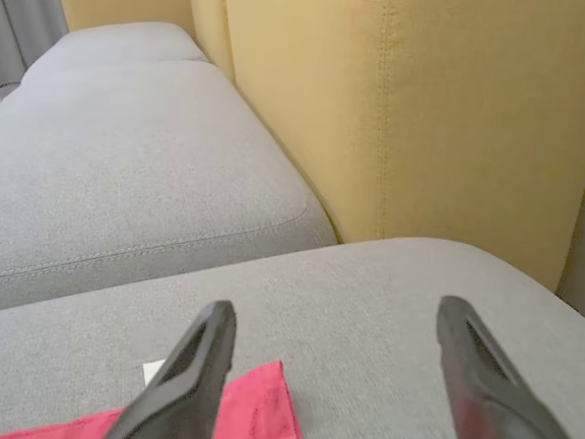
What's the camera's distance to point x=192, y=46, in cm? 183.4
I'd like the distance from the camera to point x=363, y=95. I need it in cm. 53.4
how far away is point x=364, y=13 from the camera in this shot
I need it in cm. 50.9
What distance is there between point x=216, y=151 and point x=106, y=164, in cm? 14.8
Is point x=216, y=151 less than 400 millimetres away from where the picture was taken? No.
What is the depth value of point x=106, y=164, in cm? 69.1
